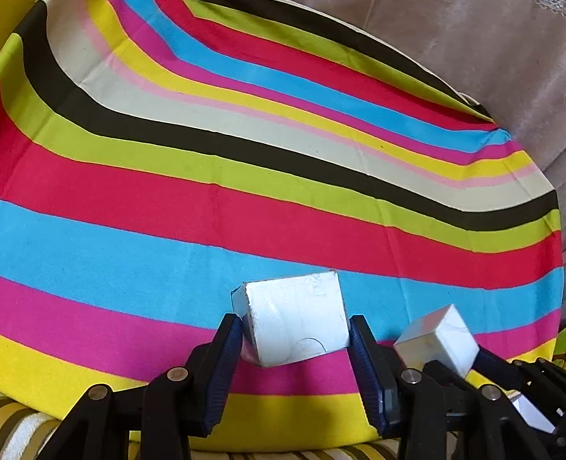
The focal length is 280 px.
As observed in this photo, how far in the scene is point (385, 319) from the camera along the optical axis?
0.751ft

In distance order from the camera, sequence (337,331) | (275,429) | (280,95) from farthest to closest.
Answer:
(280,95) → (275,429) → (337,331)

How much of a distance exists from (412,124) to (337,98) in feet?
0.571

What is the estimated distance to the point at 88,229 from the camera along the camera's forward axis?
0.183 metres

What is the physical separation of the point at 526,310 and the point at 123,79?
0.654 m

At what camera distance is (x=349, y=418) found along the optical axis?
16.5cm

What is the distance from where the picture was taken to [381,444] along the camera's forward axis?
0.148 m

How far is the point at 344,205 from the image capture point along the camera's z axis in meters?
0.300

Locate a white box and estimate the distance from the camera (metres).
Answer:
[298,319], 0.102 metres

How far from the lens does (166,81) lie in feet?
1.091

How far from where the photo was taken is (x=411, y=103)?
52.4 cm

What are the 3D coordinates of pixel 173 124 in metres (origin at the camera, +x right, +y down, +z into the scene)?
(-0.124, -0.120, 0.286)

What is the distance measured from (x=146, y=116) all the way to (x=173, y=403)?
308 mm

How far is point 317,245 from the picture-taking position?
25.2cm

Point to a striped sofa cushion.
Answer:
[0,433]

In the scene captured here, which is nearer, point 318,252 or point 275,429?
point 275,429

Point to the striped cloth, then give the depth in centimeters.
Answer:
(206, 205), 23.6 centimeters

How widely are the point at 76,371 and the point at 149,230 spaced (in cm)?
12.0

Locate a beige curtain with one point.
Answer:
(526,22)

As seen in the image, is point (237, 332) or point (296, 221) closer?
point (237, 332)

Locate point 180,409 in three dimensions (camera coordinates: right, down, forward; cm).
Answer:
(-2.9, 5.0, 6.4)
